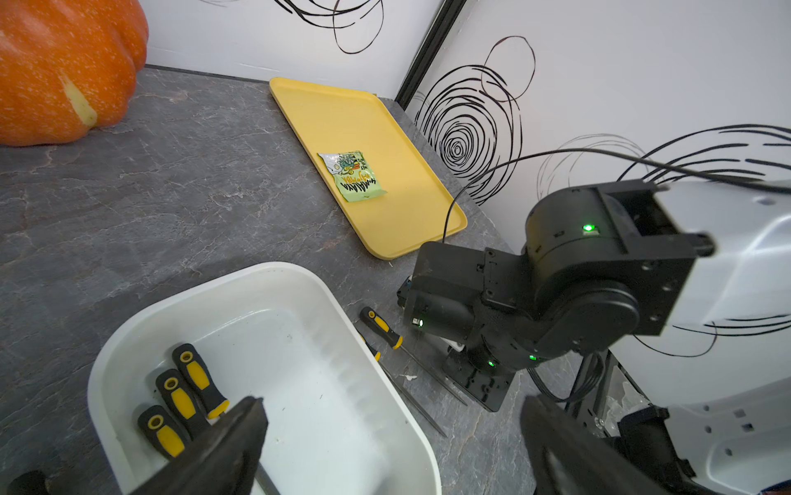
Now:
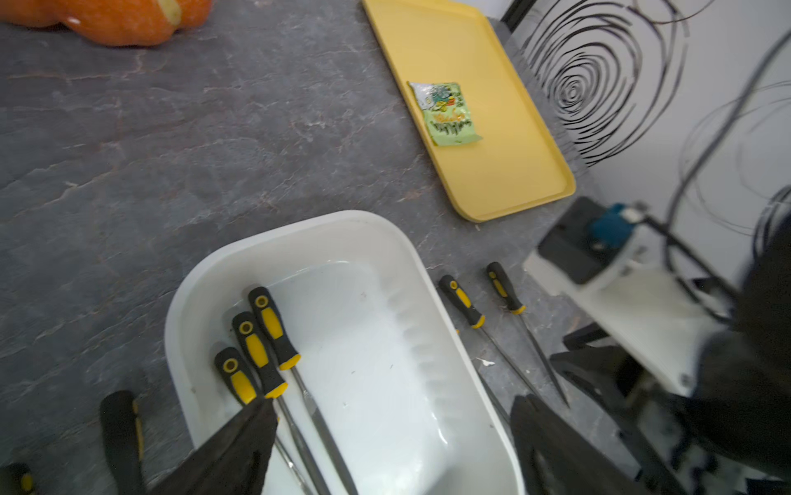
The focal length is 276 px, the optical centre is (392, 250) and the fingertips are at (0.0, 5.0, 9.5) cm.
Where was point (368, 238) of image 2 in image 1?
[285, 284]
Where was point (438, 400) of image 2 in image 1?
[367, 417]
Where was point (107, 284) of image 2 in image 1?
[12, 369]
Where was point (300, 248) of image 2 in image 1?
[222, 303]
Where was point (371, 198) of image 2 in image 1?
[291, 252]
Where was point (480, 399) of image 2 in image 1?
[395, 401]
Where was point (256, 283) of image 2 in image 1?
[181, 341]
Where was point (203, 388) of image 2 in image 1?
[130, 448]
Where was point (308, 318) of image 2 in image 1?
[235, 366]
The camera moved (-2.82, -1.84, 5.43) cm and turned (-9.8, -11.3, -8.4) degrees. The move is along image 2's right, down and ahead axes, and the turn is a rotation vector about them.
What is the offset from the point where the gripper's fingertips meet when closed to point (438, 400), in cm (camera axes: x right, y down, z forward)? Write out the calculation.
Match in image 1: (367, 417)
Lens distortion: small
Corrected for the turn = (367, 417) rotated by (9.8, 11.3, 8.4) degrees = (403, 356)
Parallax in y = 356 - 400 = -44 px
Pixels from centre = 356 - 250 = 106 px
Depth = (focal length * move down - pixels from centre * move ahead) / parallax = (276 * (-1.84) - 106 * 5.43) / (-44) = (-507.84 - 575.58) / (-44) = -1083.42 / (-44) = 24.6 cm
Right of the camera ≈ 4.1 cm
Down from the camera ≈ 12.6 cm
From the fingertips = (right, down, depth) - fingertips = (4.1, 12.6, 24.6) - (0.0, 5.0, 9.5) = (4.1, 7.6, 15.1) cm
Between the fingers? no
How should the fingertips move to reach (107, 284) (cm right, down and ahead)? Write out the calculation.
Match in image 1: (12, 369)
Lens distortion: small
Corrected for the turn = (12, 369) rotated by (9.8, 11.3, 8.4) degrees = (140, 259)
Parallax in x = 140 - 107 = 33 px
Pixels from centre = 140 - 392 = -252 px
Depth = (focal length * move right - pixels from centre * move ahead) / parallax = (276 * (-2.82) - (-252) * 5.43) / 33 = (-778.32 - (-1368.36)) / 33 = 590.04 / 33 = 17.9 cm
Right of the camera ≈ -18.5 cm
Down from the camera ≈ 2.0 cm
From the fingertips = (right, down, depth) - fingertips = (-18.5, 2.0, 17.9) - (0.0, 5.0, 9.5) = (-18.5, -3.0, 8.4) cm
Between the fingers? no
